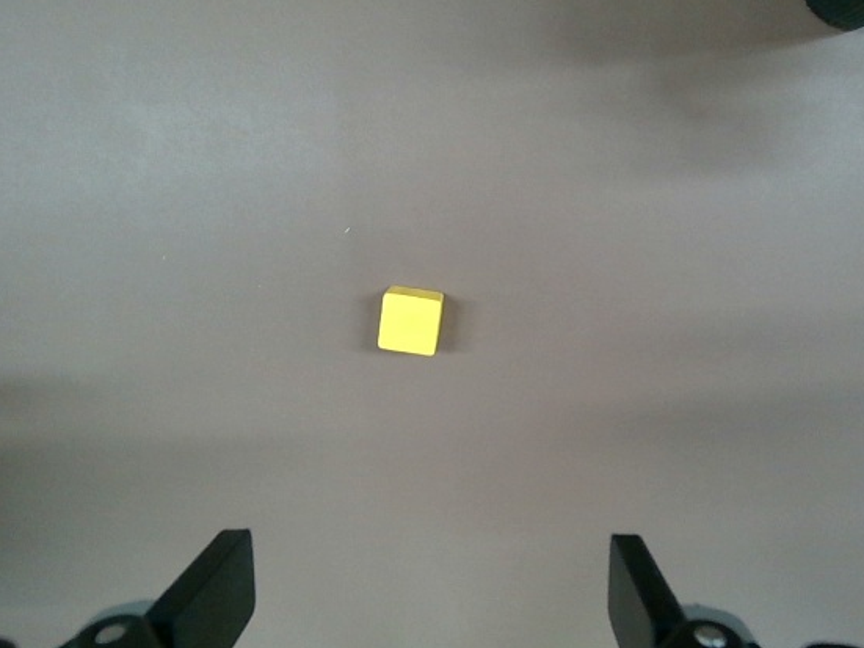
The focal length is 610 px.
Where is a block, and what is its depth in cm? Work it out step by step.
Location: (413, 311)
Edge pixels: (406, 353), (415, 289)
Size in the image = √((415 - 406)² + (353 - 289)²) = 65 px
Actual size ≈ 5.6 cm
Depth = focal length × actual size / size in the image = 610 × 5.6 / 65 = 52.6 cm
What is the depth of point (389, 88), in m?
0.528
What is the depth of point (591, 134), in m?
0.537
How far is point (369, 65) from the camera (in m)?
0.524
